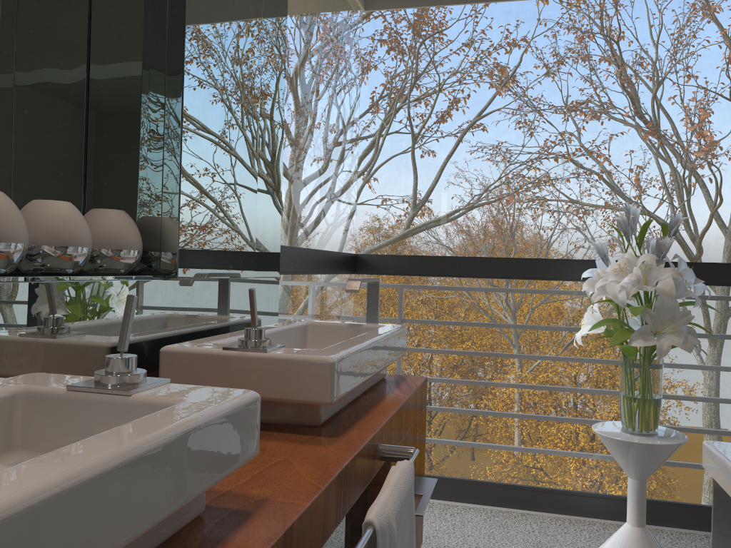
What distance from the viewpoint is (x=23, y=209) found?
1091mm

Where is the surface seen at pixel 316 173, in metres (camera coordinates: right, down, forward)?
(-1.06, -2.06, 13.78)

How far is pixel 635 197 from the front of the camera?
12.1 m

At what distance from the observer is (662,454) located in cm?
208

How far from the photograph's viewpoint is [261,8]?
5.62 ft

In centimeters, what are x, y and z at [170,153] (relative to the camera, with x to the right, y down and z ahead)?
(-41, -24, 134)

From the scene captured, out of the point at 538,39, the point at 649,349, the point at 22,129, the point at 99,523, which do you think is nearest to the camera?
the point at 99,523

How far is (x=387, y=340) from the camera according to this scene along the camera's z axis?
1.56m

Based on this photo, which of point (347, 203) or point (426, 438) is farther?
point (347, 203)

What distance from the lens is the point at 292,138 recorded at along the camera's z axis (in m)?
11.7

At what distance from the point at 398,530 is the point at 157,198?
33.0 inches

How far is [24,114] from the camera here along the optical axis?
1225 millimetres

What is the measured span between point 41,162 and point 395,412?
90cm

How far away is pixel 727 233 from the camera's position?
1445 cm

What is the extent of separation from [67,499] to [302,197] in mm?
3644

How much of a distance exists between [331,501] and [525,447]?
5851 millimetres

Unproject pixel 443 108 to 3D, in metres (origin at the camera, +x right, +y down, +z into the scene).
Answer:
(0.64, -1.29, 5.15)

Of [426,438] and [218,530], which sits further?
[426,438]

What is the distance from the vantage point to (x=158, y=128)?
1.35 meters

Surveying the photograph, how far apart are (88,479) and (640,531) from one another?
2.16 m

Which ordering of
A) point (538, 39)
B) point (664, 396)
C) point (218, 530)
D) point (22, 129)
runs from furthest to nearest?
point (664, 396)
point (538, 39)
point (22, 129)
point (218, 530)

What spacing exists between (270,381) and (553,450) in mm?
5529

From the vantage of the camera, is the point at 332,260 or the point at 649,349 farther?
the point at 332,260
